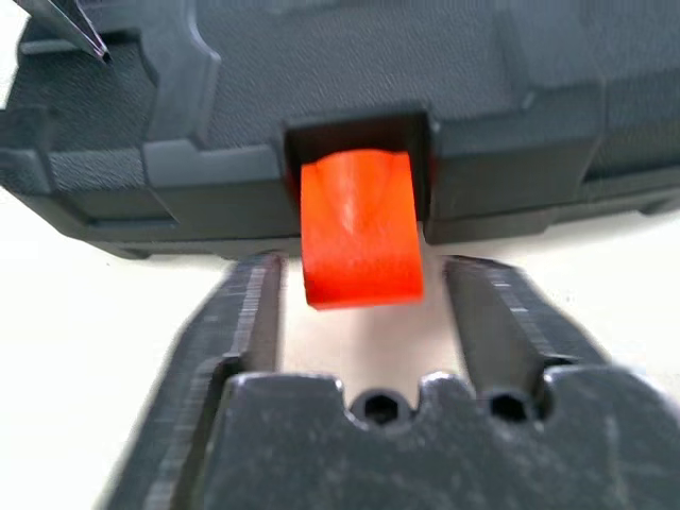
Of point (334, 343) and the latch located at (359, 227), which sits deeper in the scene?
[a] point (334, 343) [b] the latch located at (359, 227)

a

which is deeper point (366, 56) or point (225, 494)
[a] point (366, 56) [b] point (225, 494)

a

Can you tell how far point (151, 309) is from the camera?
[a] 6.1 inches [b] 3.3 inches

a

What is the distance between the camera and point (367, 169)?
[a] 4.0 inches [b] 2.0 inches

a

